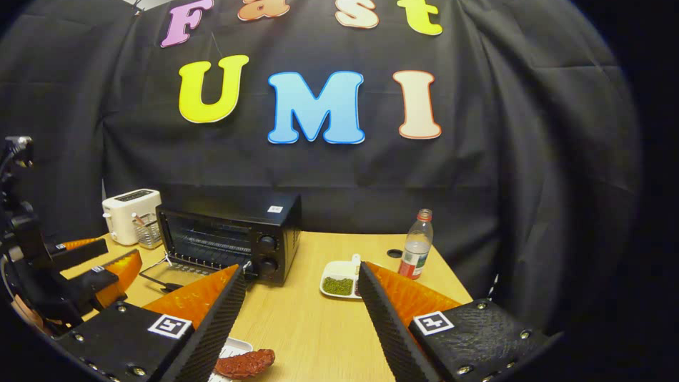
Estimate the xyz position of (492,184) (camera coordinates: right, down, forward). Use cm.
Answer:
(62.1, -1.1, 77.5)

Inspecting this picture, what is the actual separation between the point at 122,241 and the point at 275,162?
2.063ft

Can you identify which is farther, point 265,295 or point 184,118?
point 184,118

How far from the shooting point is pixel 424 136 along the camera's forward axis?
29.51 inches

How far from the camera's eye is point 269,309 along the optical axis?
1.297 feet

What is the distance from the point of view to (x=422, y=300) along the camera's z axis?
3.95 inches

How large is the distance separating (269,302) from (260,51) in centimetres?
90.6

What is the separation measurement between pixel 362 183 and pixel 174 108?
0.83 metres

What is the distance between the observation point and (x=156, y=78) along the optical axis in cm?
64.3

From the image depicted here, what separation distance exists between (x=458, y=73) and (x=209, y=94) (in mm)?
985

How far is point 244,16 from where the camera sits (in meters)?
0.61

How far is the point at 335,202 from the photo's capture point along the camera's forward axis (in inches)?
31.41

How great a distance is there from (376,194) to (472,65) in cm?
73.5

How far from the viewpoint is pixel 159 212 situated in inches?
16.56

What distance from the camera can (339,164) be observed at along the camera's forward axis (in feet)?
2.53

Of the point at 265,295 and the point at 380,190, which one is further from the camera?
the point at 380,190

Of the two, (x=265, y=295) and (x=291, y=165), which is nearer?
(x=265, y=295)

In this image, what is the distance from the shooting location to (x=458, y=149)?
75.7cm

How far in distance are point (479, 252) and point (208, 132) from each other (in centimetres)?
122.8

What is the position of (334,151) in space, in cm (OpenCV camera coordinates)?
(-1.4, -15.0, 76.1)

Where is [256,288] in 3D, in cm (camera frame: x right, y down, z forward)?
(-17.8, 26.0, 46.0)
